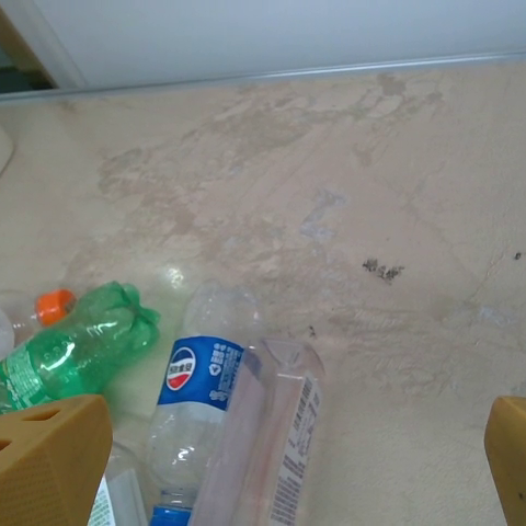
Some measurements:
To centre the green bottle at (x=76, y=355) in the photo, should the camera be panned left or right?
left
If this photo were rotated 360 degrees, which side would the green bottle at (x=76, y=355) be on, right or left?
left
